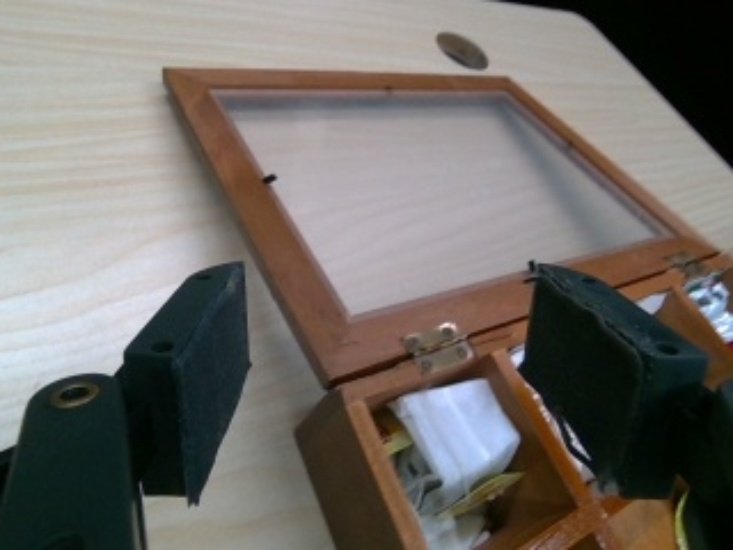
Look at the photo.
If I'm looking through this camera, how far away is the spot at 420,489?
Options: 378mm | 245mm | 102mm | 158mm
158mm
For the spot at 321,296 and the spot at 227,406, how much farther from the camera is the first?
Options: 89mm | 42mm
89mm
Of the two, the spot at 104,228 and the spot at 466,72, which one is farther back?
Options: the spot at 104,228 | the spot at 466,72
the spot at 466,72
